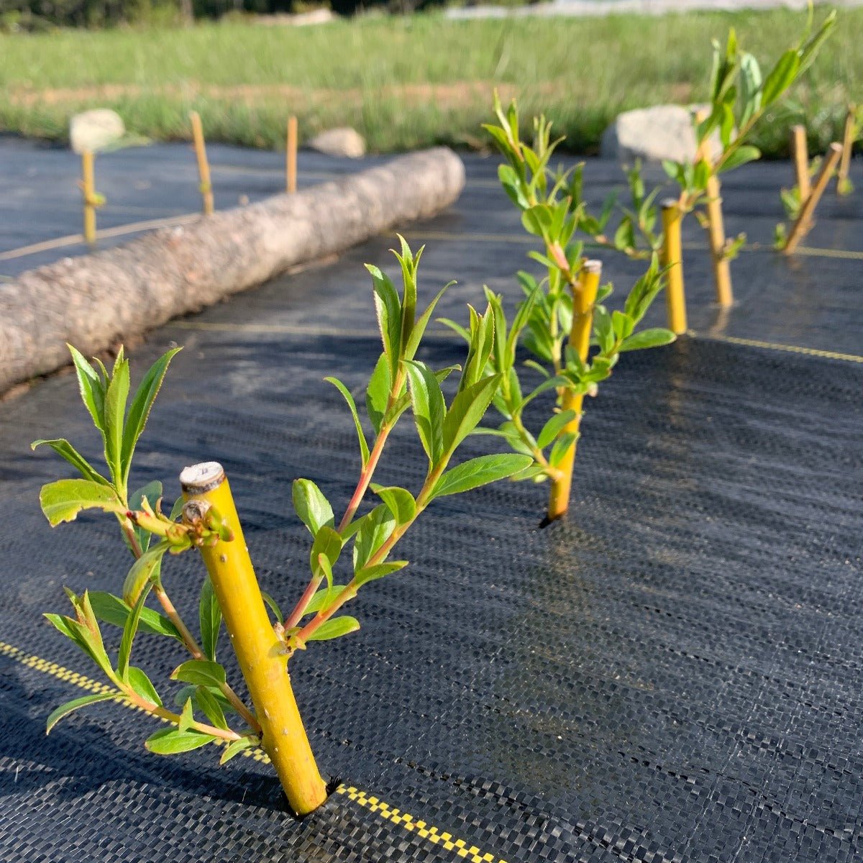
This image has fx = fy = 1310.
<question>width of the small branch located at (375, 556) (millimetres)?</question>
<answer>4 millimeters</answer>
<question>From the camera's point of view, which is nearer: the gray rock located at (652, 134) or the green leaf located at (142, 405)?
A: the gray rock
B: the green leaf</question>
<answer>B</answer>
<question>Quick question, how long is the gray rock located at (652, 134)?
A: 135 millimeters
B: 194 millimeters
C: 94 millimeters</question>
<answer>B</answer>
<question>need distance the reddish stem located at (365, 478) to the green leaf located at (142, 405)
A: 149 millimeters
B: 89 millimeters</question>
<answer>B</answer>
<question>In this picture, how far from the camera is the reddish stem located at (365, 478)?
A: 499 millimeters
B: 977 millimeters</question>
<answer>A</answer>
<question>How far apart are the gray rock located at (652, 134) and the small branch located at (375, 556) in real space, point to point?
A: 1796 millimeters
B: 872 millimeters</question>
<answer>A</answer>
